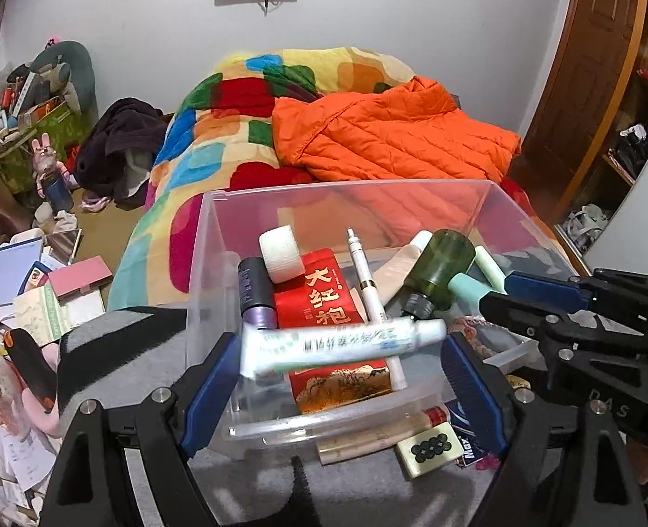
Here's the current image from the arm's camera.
Is the point at <259, 480> or the point at <115, 148> the nearer one?
point at <259, 480>
please estimate depth for the point at <457, 421>
(Unit: cm) Number only.
14.6
The point at <237, 58> or the point at <509, 334>, which one's closer?
point at <509, 334>
